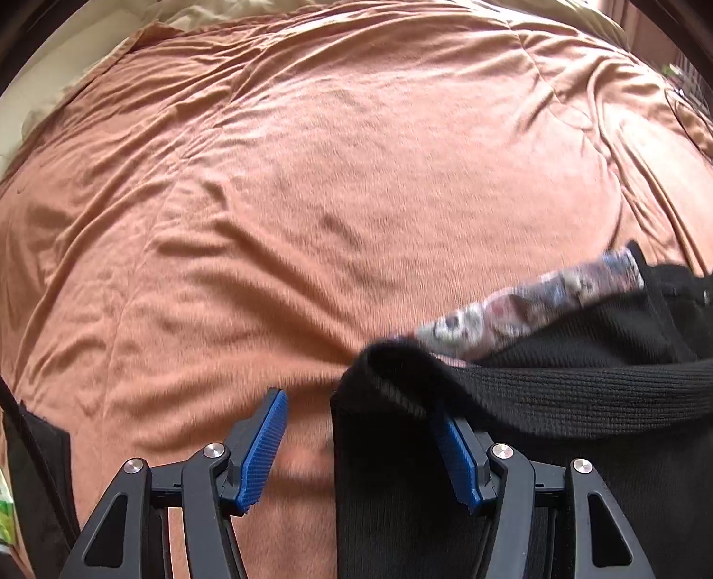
**Give the depth of the spot at pixel <488, 221> relative to the camera. Answer in a sentence.**
The estimated depth of the spot at pixel <488, 221> from the camera is 15 centimeters.

**How much is the distance from the spot at pixel <399, 164> to the spot at pixel <178, 339>? Answer in a sentence.**
The estimated distance from the spot at pixel <178, 339> to the spot at pixel <399, 164> is 18 centimeters.

**Judging from the image, how far is the spot at pixel <202, 290> from the spot at pixel <216, 176>? Answer in a sentence.**
Between the spot at pixel <202, 290> and the spot at pixel <216, 176>, the distance is 11 centimeters.

**Depth of the spot at pixel <216, 176> minus depth of the spot at pixel <202, 290>? Answer in a sentence.**
The distance from the camera to the spot at pixel <216, 176> exceeds that to the spot at pixel <202, 290> by 5 centimeters.

**Find the depth of the spot at pixel <319, 446>. Answer in a sentence.**
The spot at pixel <319, 446> sits 11 centimeters from the camera.

**Measured from the camera, is the spot at pixel <399, 164> farther than the spot at pixel <178, 339>? Yes or no?**
Yes.

**depth from camera for the spot at pixel <238, 332>
Answer in a sentence.**
The range from the camera to the spot at pixel <238, 332> is 14 centimeters.

**If you stretched a string from the spot at pixel <488, 221> straight to the spot at pixel <319, 446>, how long would it be? Answer in a sentence.**
The direct distance between the spot at pixel <488, 221> and the spot at pixel <319, 446> works out to 15 centimeters.

